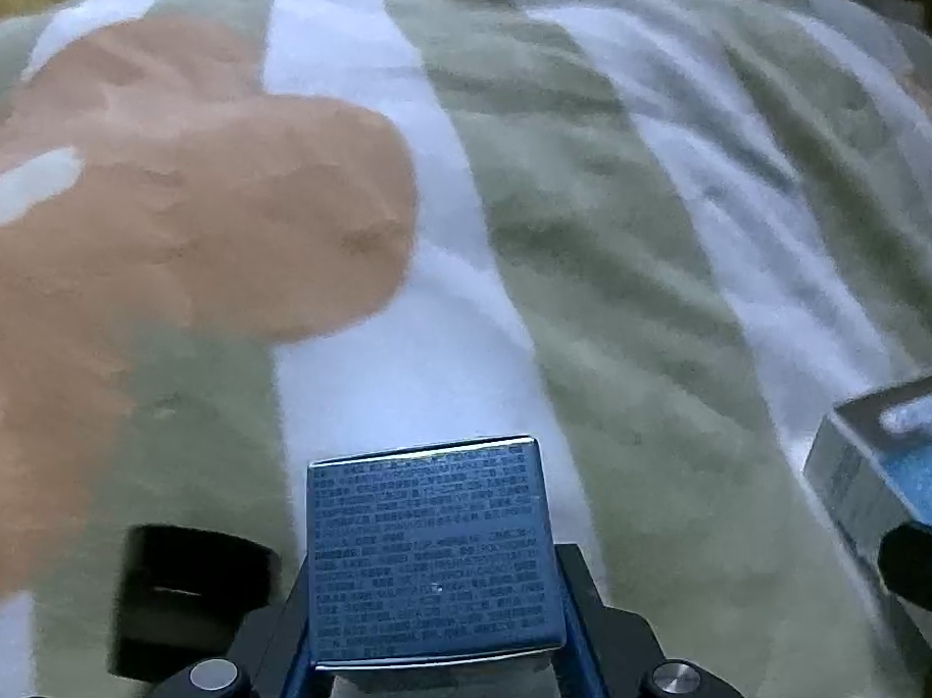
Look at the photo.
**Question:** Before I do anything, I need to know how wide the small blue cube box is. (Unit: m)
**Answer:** 0.037 m

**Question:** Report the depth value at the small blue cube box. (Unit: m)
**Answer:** 0.092 m

